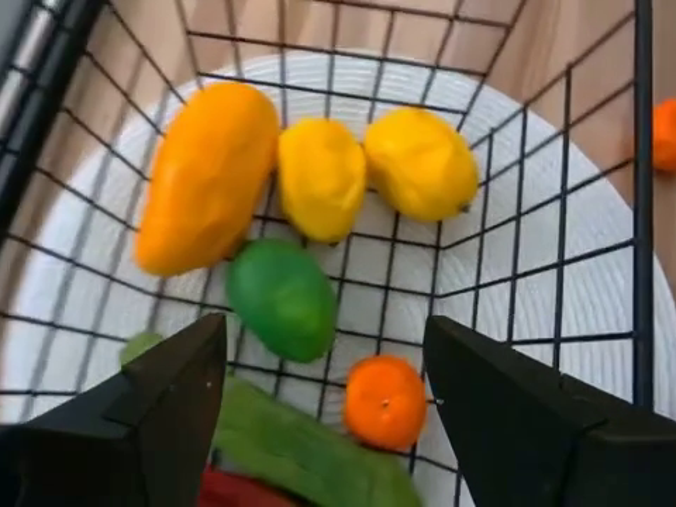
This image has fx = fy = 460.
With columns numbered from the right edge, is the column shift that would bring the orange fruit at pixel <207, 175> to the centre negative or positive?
negative
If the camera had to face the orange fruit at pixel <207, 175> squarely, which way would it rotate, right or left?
left
